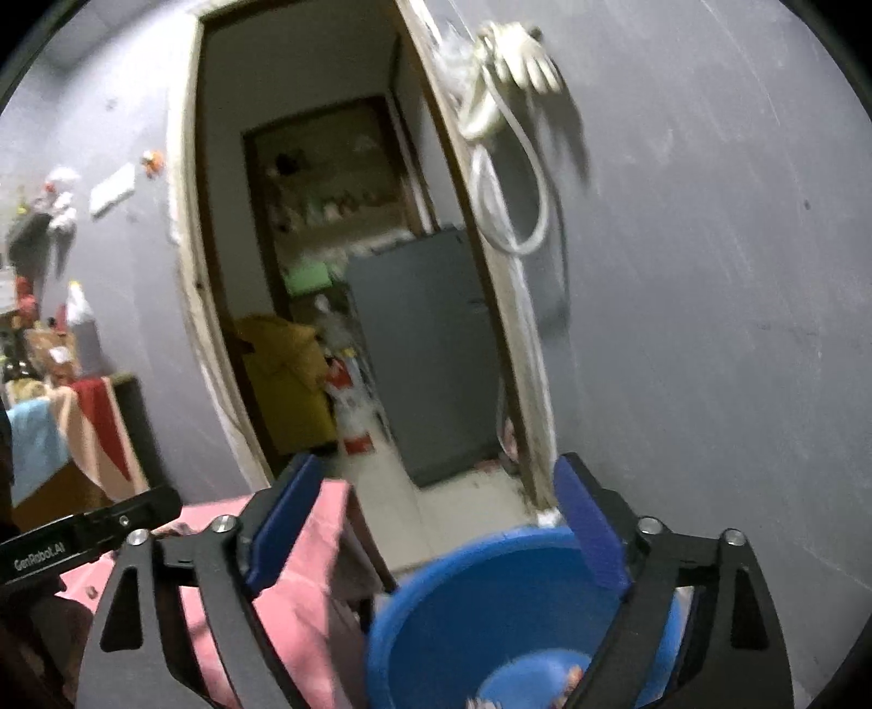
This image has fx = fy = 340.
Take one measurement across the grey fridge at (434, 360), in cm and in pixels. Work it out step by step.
Real size ≈ 82.3 cm
Edges: (402, 244), (464, 470)
Size in the image = √((464 - 402)² + (470 - 244)²) = 234 px
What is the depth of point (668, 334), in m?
0.453
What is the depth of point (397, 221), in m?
1.880
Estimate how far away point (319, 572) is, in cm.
24.0
